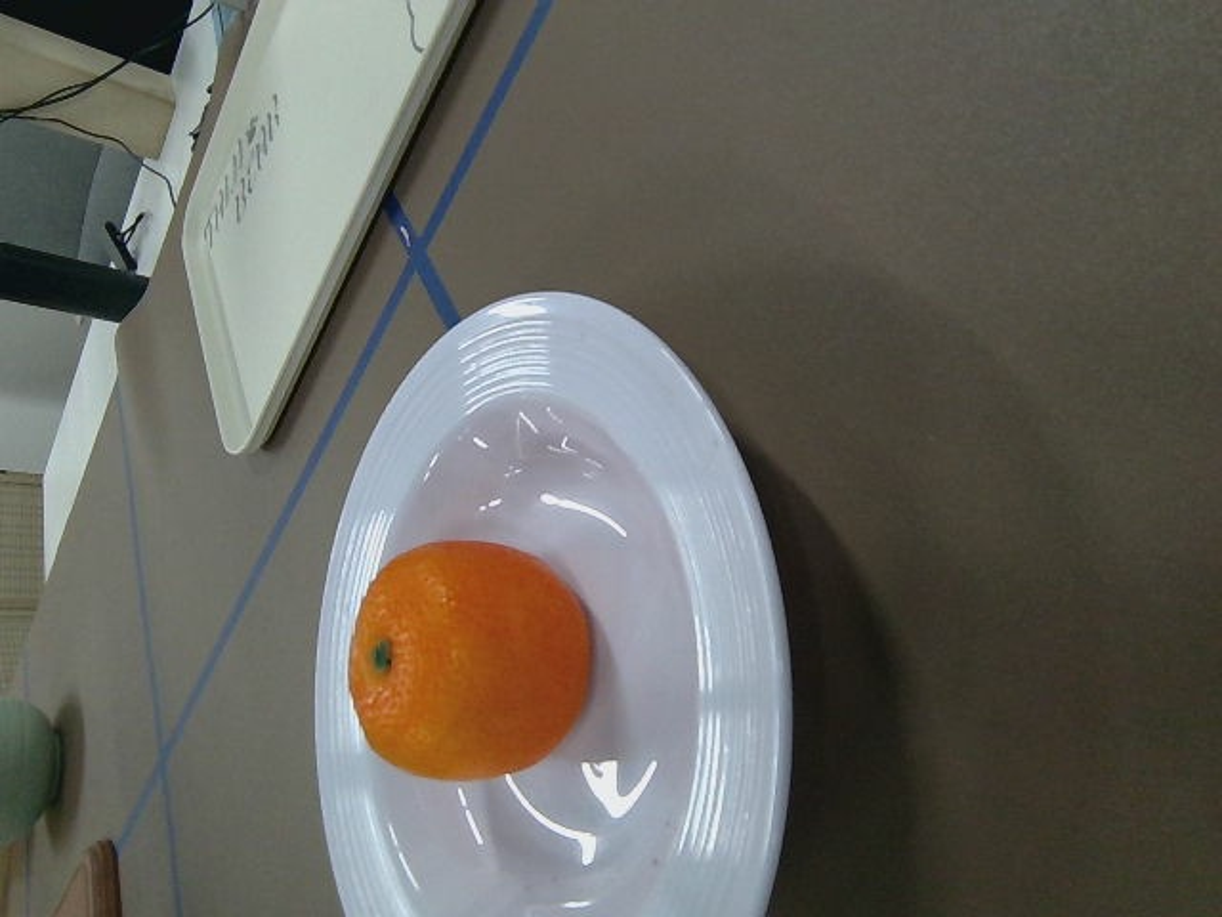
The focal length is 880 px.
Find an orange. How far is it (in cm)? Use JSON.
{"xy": [468, 660], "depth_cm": 23.1}
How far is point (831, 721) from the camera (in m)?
0.208
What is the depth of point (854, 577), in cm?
20.9
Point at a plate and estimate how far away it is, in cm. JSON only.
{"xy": [548, 430], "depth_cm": 26.4}
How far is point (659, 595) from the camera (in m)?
0.240
